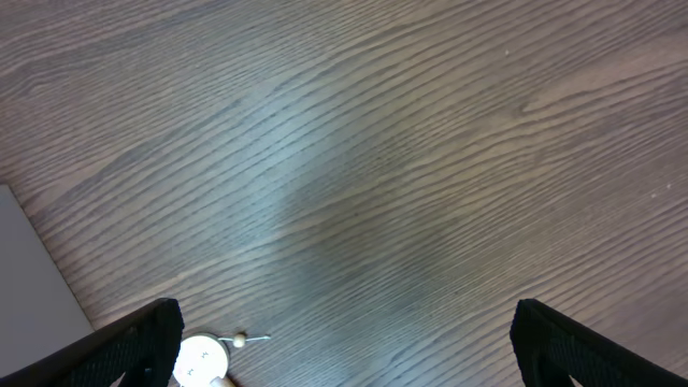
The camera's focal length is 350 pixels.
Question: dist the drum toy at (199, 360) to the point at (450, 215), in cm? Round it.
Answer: The estimated distance from the point at (450, 215) to the drum toy at (199, 360) is 27 cm.

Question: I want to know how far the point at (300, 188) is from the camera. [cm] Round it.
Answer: The range from the camera to the point at (300, 188) is 33 cm.

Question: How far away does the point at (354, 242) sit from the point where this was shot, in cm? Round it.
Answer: From where the picture was taken, the point at (354, 242) is about 33 cm away.

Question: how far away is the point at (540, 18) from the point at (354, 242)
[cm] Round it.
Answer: Taking depth into account, the point at (354, 242) and the point at (540, 18) are 29 cm apart.

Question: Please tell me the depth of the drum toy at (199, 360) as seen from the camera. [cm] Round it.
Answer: As far as I can tell, the drum toy at (199, 360) is 31 cm from the camera.

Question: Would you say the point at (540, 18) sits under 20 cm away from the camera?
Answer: No.

